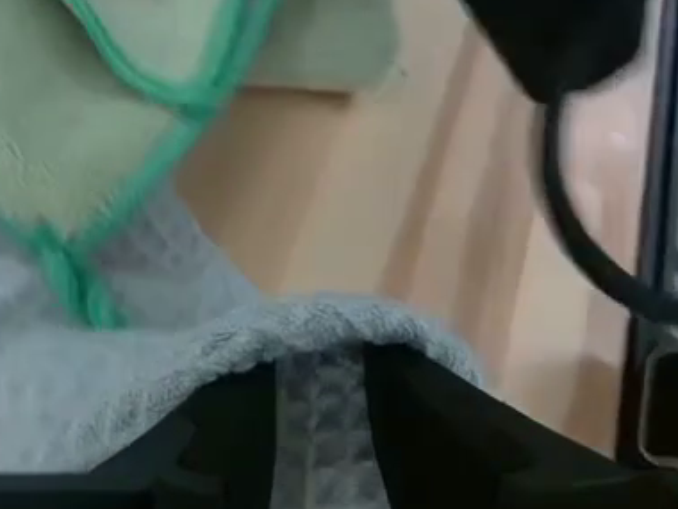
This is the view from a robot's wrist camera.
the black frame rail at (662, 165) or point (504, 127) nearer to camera point (504, 127)
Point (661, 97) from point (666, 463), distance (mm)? approx. 185 millimetres
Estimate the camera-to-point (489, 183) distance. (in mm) approx. 238 millimetres
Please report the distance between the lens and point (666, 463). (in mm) approx. 206 millimetres
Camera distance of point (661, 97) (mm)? approx. 307 millimetres
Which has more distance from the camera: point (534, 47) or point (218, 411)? point (534, 47)
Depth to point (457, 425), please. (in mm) approx. 71 millimetres
